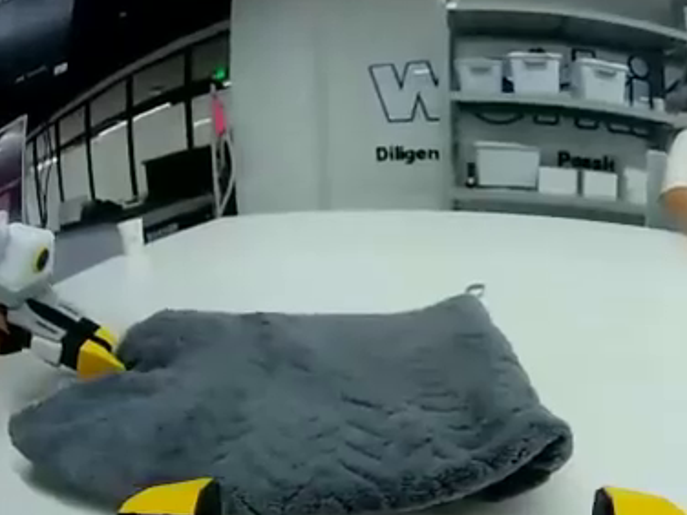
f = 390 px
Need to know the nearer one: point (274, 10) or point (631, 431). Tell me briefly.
Point (631, 431), by the look of it.

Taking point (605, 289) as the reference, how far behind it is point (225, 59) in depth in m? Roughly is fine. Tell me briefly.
2.9 m more distance.

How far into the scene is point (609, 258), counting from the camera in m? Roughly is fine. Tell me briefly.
About 0.6 m.

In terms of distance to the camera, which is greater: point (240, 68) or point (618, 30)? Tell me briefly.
Point (240, 68), I'd say.

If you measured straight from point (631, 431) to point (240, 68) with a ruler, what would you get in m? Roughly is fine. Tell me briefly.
3.1 m or so.

